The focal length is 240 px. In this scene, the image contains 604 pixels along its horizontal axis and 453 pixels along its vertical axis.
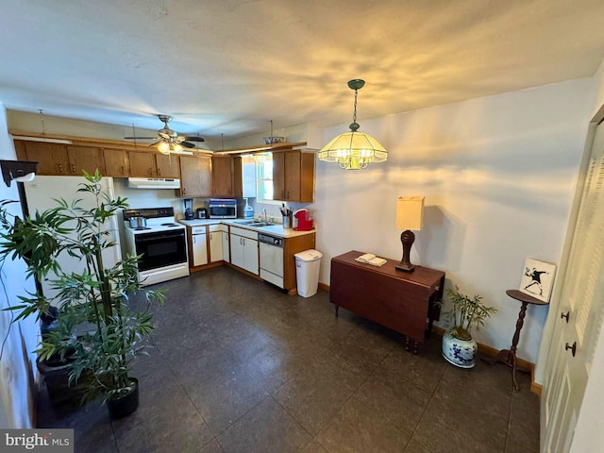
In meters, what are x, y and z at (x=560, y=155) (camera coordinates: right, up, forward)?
(2.03, 0.56, 1.88)

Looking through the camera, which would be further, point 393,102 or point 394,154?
point 394,154

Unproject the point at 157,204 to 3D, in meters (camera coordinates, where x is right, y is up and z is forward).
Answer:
(-2.57, 0.39, 4.23)

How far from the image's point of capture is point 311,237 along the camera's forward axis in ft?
12.3

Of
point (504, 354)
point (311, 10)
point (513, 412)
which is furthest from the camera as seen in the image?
point (504, 354)

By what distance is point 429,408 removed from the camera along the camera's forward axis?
1.79 m

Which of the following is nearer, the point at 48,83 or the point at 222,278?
the point at 48,83

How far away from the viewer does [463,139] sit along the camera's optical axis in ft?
7.60

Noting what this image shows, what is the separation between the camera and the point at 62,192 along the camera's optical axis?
2881 mm

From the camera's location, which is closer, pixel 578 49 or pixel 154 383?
pixel 578 49

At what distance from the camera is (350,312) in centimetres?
311

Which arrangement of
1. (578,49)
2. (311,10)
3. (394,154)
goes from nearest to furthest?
(311,10) → (578,49) → (394,154)

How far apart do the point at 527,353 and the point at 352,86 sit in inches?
110

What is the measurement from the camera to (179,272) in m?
4.07

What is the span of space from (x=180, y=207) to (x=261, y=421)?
3.95 meters

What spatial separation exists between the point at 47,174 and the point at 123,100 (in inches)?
65.2

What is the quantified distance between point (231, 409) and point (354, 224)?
2.39m

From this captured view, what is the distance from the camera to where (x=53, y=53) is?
1510mm

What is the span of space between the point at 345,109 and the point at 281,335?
258cm

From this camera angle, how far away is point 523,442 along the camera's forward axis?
1558mm

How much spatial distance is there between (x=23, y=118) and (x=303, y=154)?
3.55 metres

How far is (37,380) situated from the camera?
76.8 inches

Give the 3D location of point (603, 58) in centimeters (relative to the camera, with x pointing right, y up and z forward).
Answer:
(187, 104, 148)
